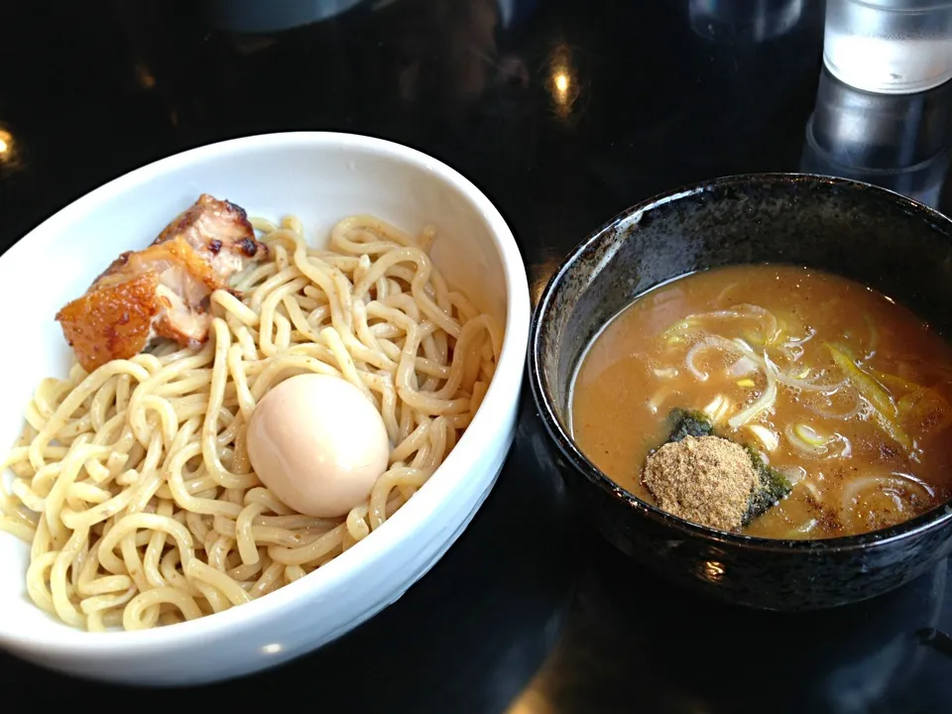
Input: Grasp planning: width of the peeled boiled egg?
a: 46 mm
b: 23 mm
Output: a: 46 mm
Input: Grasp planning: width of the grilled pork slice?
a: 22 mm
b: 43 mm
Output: b: 43 mm
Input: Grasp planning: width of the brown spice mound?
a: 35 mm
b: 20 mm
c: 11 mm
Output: a: 35 mm
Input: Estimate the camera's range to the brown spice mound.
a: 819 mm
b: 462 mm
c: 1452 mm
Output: b: 462 mm
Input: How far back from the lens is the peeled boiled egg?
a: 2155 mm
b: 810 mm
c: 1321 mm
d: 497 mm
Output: d: 497 mm
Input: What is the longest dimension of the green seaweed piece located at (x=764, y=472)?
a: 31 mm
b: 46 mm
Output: b: 46 mm
